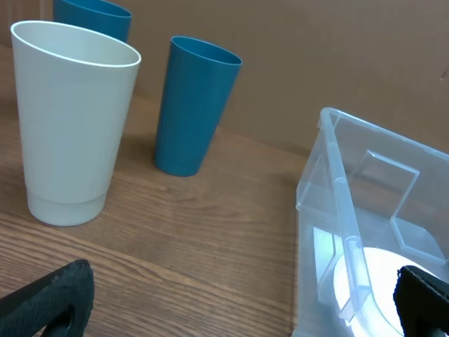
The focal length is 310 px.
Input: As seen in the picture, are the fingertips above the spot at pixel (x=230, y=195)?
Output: no
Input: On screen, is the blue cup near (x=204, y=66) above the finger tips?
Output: yes
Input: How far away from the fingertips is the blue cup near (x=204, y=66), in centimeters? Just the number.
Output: 28.4
